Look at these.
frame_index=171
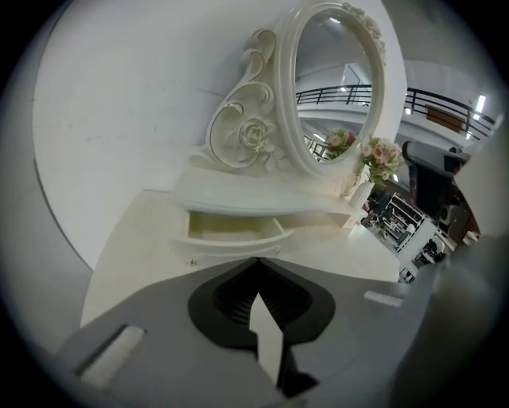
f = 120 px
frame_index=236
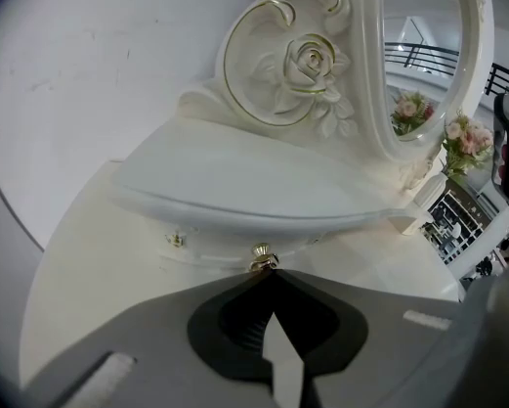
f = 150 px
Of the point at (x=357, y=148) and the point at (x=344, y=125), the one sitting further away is the point at (x=357, y=148).
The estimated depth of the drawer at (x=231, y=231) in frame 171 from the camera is 9.8 inches.
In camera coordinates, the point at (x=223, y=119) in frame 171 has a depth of 7.7 inches.
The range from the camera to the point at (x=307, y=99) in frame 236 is 5.4 inches.
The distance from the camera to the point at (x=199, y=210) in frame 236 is 2.5 inches.
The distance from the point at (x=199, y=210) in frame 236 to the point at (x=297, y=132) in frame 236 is 6.6 inches.
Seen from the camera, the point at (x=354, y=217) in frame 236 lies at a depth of 3.9 inches.
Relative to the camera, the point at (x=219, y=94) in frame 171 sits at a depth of 7.8 inches.
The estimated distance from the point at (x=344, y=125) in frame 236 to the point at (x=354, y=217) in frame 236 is 6.2 inches.
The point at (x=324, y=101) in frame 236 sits 5.8 inches from the camera.
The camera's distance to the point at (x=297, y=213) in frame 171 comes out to 9.0 inches.
